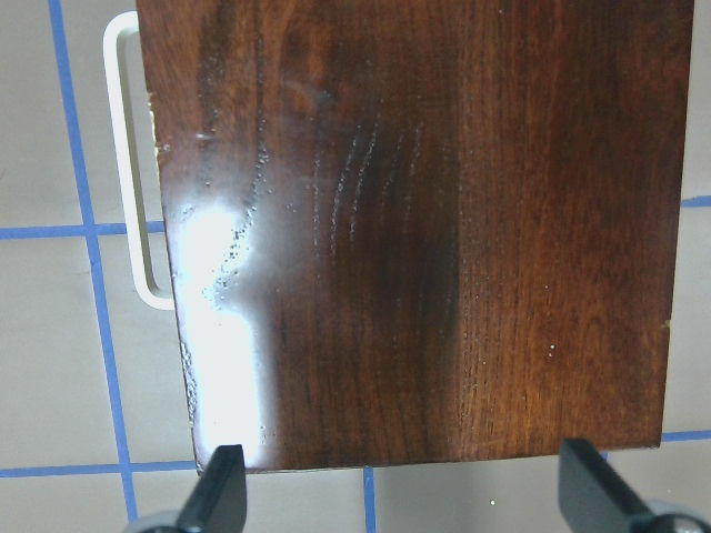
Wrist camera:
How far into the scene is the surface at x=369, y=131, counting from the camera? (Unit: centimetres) Relative to the camera, the surface at x=369, y=131 sits at a depth of 24.8 cm.
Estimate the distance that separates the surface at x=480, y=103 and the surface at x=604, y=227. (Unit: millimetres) The surface at x=604, y=227 lies at a distance from the surface at x=480, y=103 of about 89 mm.
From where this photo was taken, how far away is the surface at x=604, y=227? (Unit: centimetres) The surface at x=604, y=227 lies at roughly 26.0 cm from the camera.
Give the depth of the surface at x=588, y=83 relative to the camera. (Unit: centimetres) The depth of the surface at x=588, y=83 is 24.5 cm.
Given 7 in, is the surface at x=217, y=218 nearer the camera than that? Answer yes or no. No.
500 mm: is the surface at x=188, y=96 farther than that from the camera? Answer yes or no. No.
